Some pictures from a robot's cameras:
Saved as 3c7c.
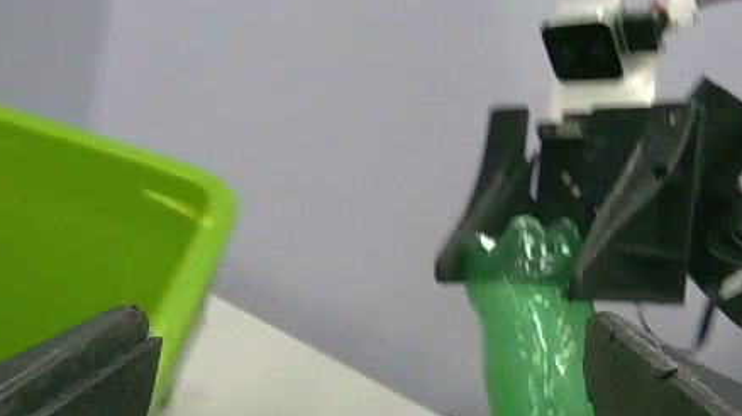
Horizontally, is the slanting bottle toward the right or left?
Right.

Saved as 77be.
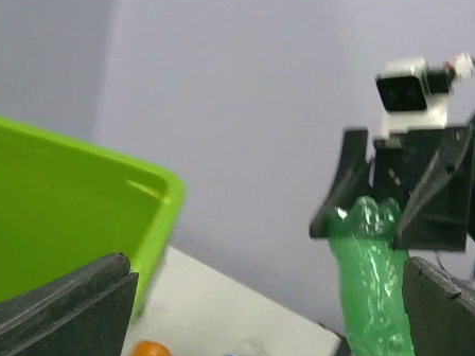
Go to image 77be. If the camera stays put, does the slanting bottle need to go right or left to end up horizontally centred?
Left.

